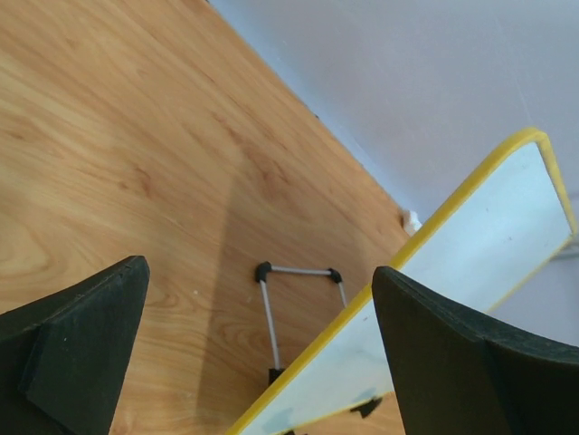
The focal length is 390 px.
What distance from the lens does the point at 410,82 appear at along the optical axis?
0.53 metres

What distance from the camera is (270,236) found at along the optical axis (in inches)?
16.25

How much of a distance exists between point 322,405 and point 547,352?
0.992 ft

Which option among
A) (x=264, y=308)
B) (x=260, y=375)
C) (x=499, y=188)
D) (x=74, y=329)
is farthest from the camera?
(x=264, y=308)

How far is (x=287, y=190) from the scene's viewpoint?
461mm

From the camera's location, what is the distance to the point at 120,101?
29.9cm

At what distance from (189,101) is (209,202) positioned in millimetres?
98

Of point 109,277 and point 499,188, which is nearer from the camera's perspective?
point 109,277

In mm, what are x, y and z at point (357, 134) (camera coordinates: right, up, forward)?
(106, 130, 624)

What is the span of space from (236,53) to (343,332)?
0.34 meters

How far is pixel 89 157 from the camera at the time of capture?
266 mm

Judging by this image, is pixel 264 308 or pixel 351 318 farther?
pixel 264 308

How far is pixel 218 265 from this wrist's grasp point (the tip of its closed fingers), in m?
0.20

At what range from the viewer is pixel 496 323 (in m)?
0.09

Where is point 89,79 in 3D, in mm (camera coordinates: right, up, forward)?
(-150, 103, 280)

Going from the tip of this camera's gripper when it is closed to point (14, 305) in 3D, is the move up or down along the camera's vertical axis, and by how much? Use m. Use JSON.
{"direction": "down", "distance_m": 0.030}

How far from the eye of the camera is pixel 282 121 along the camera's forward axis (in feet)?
1.60

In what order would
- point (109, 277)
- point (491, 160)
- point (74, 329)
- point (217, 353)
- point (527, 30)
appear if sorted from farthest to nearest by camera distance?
point (527, 30) > point (217, 353) > point (491, 160) > point (109, 277) > point (74, 329)

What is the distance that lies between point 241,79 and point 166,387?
1.068ft

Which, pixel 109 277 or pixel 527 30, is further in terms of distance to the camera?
pixel 527 30

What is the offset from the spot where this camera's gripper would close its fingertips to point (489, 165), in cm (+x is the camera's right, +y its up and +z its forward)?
(10.6, 4.5, 4.3)

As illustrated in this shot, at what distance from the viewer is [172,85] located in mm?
349

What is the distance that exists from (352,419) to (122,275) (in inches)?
16.47

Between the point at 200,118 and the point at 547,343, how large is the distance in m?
0.34

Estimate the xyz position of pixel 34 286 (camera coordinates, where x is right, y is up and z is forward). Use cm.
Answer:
(-15.0, -4.1, 21.8)

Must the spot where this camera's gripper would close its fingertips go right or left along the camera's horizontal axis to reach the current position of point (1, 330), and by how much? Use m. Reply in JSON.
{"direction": "left", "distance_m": 0.045}

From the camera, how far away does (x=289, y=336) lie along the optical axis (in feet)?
1.32
